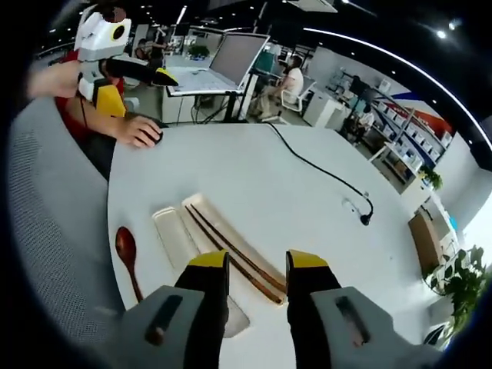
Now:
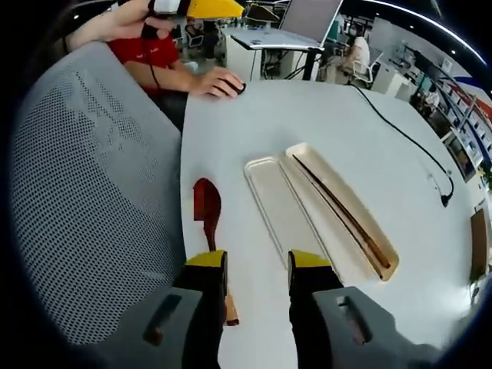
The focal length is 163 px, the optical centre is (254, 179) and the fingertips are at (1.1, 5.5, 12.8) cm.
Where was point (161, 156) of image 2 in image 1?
[91, 204]
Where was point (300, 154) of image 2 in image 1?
[196, 203]
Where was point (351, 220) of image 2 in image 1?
[242, 257]
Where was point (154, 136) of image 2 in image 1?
[86, 187]
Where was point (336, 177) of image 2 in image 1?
[224, 222]
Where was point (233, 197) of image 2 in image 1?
[145, 243]
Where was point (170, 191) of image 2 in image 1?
[99, 236]
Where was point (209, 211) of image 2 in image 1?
[128, 255]
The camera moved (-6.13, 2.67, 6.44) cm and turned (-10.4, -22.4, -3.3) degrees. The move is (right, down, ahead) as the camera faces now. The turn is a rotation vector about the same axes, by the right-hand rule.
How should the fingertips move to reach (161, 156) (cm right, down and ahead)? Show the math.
Same point in image 1: (91, 204)
Lens distortion: too large to triangulate
Estimated depth ≈ 22.4 cm
Right of the camera ≈ -14.6 cm
Down from the camera ≈ -3.6 cm
Offset = (right, down, depth) - fingertips = (-14.6, -3.6, 22.4) - (1.1, 5.5, 12.8) = (-15.7, -9.1, 9.6) cm
If I closed now, would that point be between the fingertips? no
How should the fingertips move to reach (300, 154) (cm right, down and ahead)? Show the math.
Same point in image 1: (196, 203)
Lens distortion: too large to triangulate
Estimated depth ≈ 25.1 cm
Right of the camera ≈ 7.3 cm
Down from the camera ≈ -3.9 cm
Offset = (right, down, depth) - fingertips = (7.3, -3.9, 25.1) - (1.1, 5.5, 12.8) = (6.2, -9.4, 12.3) cm
If I closed now, would that point be between the fingertips? no
